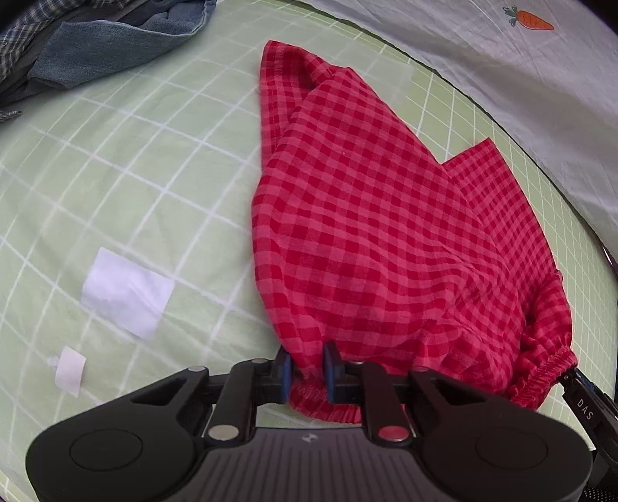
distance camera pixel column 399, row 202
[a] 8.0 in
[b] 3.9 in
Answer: a
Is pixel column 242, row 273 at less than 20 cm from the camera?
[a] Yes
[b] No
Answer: a
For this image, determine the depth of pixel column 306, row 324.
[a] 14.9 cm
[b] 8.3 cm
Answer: a
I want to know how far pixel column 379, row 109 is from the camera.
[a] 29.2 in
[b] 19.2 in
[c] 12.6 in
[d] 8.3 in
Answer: d
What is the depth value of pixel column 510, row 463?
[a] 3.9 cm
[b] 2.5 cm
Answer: a
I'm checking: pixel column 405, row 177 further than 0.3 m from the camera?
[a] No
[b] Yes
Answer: a
